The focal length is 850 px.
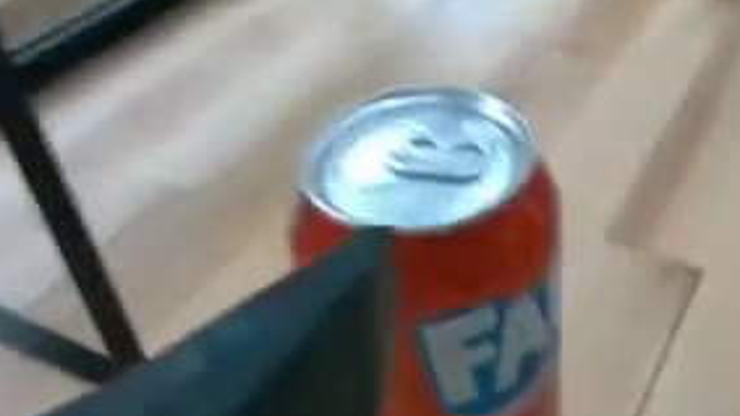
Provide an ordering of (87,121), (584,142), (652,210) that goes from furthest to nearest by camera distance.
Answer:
(87,121)
(584,142)
(652,210)

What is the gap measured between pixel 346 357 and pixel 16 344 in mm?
285

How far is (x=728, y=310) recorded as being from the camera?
29.9 cm

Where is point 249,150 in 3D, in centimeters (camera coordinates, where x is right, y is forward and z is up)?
(-5.5, 41.9, 2.8)

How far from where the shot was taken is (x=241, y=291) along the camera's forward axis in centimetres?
34.7

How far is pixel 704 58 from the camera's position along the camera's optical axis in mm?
426

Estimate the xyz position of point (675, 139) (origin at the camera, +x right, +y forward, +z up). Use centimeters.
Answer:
(14.3, 37.8, 3.1)

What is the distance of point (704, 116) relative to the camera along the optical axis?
389 millimetres

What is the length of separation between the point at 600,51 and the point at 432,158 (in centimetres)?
28.3

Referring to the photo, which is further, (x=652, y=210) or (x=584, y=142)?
(x=584, y=142)

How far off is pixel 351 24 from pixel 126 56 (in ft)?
0.416

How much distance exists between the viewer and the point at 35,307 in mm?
358

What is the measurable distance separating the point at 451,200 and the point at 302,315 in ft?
0.340

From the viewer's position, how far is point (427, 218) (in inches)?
7.05

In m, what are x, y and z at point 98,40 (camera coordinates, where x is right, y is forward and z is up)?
(-0.152, 0.509, 0.097)

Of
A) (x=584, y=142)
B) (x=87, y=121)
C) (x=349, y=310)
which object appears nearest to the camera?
(x=349, y=310)

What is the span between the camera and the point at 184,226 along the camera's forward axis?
15.08 inches

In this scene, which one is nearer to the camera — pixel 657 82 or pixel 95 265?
pixel 95 265

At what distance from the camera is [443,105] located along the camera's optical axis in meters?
0.209

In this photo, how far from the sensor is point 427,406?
0.667ft

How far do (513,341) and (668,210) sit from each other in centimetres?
17.6

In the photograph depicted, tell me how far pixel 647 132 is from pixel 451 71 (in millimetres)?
113
